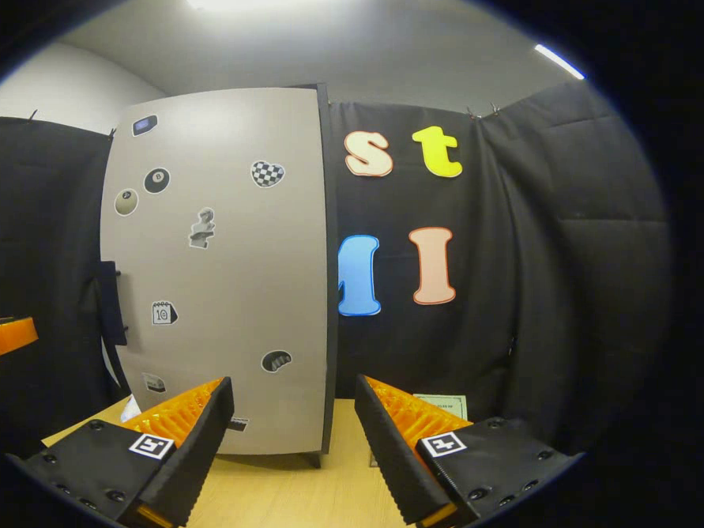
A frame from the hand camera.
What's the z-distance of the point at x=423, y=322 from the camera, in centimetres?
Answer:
The estimated depth of the point at x=423, y=322 from the camera is 90.4 cm.
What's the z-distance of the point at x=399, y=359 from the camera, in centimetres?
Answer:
The estimated depth of the point at x=399, y=359 from the camera is 89.6 cm.
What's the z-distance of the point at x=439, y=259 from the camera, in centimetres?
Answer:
The estimated depth of the point at x=439, y=259 from the camera is 91.8 cm.
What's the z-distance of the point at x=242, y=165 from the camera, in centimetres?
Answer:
The estimated depth of the point at x=242, y=165 from the camera is 30.1 cm.
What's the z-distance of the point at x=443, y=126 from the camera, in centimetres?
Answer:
The estimated depth of the point at x=443, y=126 from the camera is 95.7 cm.
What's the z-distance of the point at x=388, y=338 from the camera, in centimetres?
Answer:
The estimated depth of the point at x=388, y=338 from the camera is 89.7 cm.
